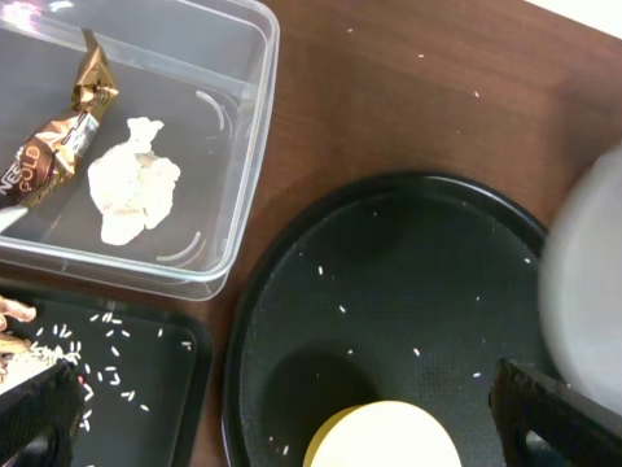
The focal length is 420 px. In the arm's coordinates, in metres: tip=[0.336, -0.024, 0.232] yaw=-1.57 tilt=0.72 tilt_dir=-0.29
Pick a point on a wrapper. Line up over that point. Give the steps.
Wrapper: pixel (48, 156)
Where the gripper would land: (210, 347)
Error right in the picture: about -0.122 m
Error up in the picture: about 0.130 m
Picture right, in the arm's axes = (cos(yaw), sin(yaw)) = (cos(-1.57), sin(-1.57)) = (0.001, -1.000)
Picture up, in the arm's axes = (-sin(yaw), cos(yaw)) = (1.000, 0.001)
Move = error right * picture right + error up * picture up = -0.122 * (0.001, -1.000) + 0.130 * (1.000, 0.001) = (0.130, 0.122) m
New position = tip + move = (0.336, -0.024) + (0.130, 0.122) = (0.466, 0.098) m
Distance to move = sqrt(0.130^2 + 0.122^2) = 0.178 m
Lined up to begin with (within 0.02 m)? 0.178 >= 0.02, so no
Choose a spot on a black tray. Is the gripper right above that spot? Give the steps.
Black tray: pixel (423, 247)
Where the gripper would land: (210, 347)
Error right in the picture: about 0.187 m
Error up in the picture: about 0.090 m
Picture right, in the arm's axes = (cos(yaw), sin(yaw)) = (cos(-1.57), sin(-1.57)) = (0.001, -1.000)
Picture up, in the arm's axes = (-sin(yaw), cos(yaw)) = (1.000, 0.001)
Move = error right * picture right + error up * picture up = 0.187 * (0.001, -1.000) + 0.090 * (1.000, 0.001) = (0.090, -0.187) m
New position = tip + move = (0.336, -0.024) + (0.090, -0.187) = (0.426, -0.211) m
Distance to move = sqrt(0.090^2 + (-0.187)^2) = 0.208 m
Lined up (within 0.02 m)? 0.208 >= 0.02, so no
